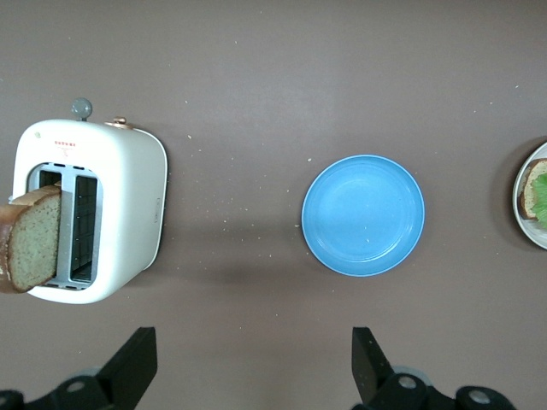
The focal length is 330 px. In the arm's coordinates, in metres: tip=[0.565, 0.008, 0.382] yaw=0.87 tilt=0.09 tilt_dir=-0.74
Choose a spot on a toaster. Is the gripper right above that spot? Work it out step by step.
Toaster: at (108, 166)
Spot straight below the gripper: (270, 205)
Gap right in the picture ≈ -0.181 m
Gap up in the picture ≈ 0.076 m
Picture right, in the arm's axes = (cos(yaw), sin(yaw)) = (cos(0.87), sin(0.87)) = (0.645, 0.764)
Picture up, in the arm's axes = (-sin(yaw), cos(yaw)) = (-0.764, 0.645)
Move = gap right · picture right + gap up · picture up = -0.181 · (0.645, 0.764) + 0.076 · (-0.764, 0.645) = (-0.175, -0.089) m
New position = tip + move = (0.565, 0.008) + (-0.175, -0.089) = (0.390, -0.081) m
Length of the move = √((-0.175)² + (-0.089)²) = 0.196 m
Lined up (within 0.02 m)? 0.196 ≥ 0.02, so no
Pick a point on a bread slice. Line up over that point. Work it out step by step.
Bread slice: at (29, 221)
Spot straight below the gripper: (270, 205)
Gap right in the picture ≈ -0.246 m
Gap up in the picture ≈ 0.023 m (as if seen from straight overhead; perspective puts the point's pixel below the landing spot)
Picture right, in the arm's axes = (cos(yaw), sin(yaw)) = (cos(0.87), sin(0.87)) = (0.645, 0.764)
Picture up, in the arm's axes = (-sin(yaw), cos(yaw)) = (-0.764, 0.645)
Move = gap right · picture right + gap up · picture up = -0.246 · (0.645, 0.764) + 0.023 · (-0.764, 0.645) = (-0.176, -0.173) m
New position = tip + move = (0.565, 0.008) + (-0.176, -0.173) = (0.389, -0.165) m
Length of the move = √((-0.176)² + (-0.173)²) = 0.247 m
Already lined up (within 0.02 m)? 0.247 ≥ 0.02, so no
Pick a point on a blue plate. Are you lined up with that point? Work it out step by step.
Blue plate: at (363, 209)
Spot straight below the gripper: (270, 205)
Gap right in the picture ≈ 0.153 m
Gap up in the picture ≈ -0.011 m
Picture right, in the arm's axes = (cos(yaw), sin(yaw)) = (cos(0.87), sin(0.87)) = (0.645, 0.764)
Picture up, in the arm's axes = (-sin(yaw), cos(yaw)) = (-0.764, 0.645)
Move = gap right · picture right + gap up · picture up = 0.153 · (0.645, 0.764) + (-0.011) · (-0.764, 0.645) = (0.107, 0.110) m
New position = tip + move = (0.565, 0.008) + (0.107, 0.110) = (0.672, 0.118) m
Length of the move = √(0.107² + 0.110²) = 0.153 m
Lined up (within 0.02 m)? 0.153 ≥ 0.02, so no
